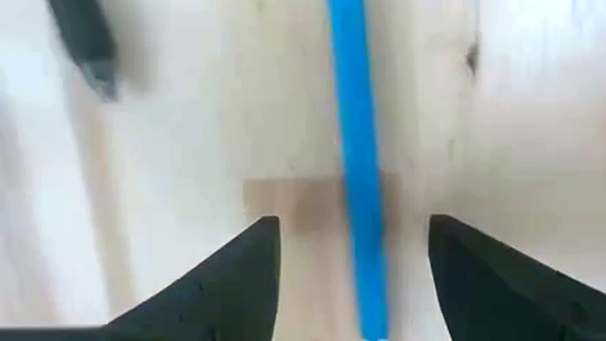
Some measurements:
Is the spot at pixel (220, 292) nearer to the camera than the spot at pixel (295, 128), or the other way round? spot at pixel (220, 292)
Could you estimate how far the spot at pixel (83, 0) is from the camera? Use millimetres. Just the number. 103
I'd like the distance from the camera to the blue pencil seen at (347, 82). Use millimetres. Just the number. 102
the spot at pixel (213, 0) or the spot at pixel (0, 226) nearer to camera spot at pixel (213, 0)
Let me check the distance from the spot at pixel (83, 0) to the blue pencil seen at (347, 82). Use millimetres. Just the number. 63
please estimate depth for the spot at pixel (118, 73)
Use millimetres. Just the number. 113
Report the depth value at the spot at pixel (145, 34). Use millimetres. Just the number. 109
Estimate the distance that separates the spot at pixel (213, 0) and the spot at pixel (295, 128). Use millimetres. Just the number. 35
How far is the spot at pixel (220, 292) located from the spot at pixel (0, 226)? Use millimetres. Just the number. 95
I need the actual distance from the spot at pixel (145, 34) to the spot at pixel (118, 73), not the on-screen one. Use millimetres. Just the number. 12
